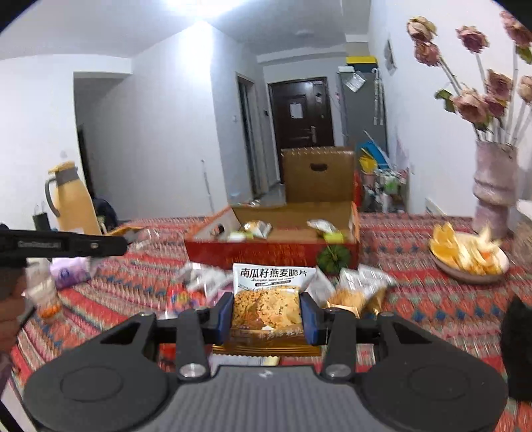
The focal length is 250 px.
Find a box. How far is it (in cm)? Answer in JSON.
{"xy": [318, 174], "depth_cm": 119.9}
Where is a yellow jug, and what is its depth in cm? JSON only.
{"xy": [72, 207], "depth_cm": 55.9}
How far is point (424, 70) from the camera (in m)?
0.92
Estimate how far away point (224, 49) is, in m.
2.56
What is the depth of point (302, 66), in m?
3.71
